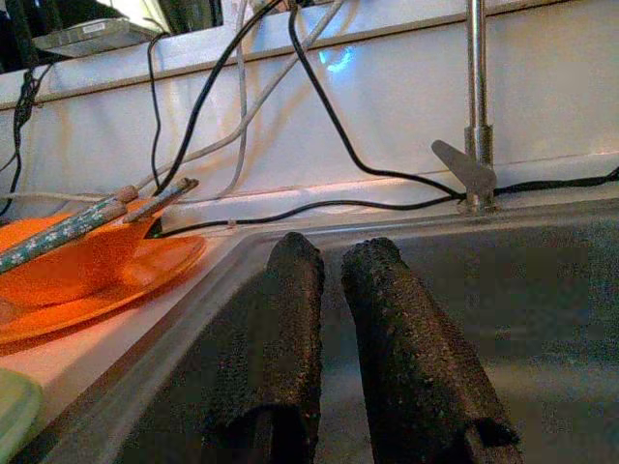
How far off is the point at (213, 334) from whoever took this picture, in cm? Roughly is fine. Answer: 28 centimetres
How far off is the point at (170, 299) from the point at (530, 200), in cm? Roughly is fine. Answer: 37 centimetres
What's the camera depth reading for the point at (530, 200), in cm? Roughly is fine. Answer: 41 centimetres
How far is the point at (569, 53) from me, looking through this camera, in cm? Roughly is fine. Answer: 40 centimetres
What is the distance between the camera and the point at (265, 316), in cm? Roughly is fine. Answer: 7 centimetres
I need to know which of the point at (393, 291) and the point at (170, 299) is farther from the camera. Answer: The point at (170, 299)
does the point at (115, 160) sit further than 100 centimetres away from the lens
Yes or no? Answer: No
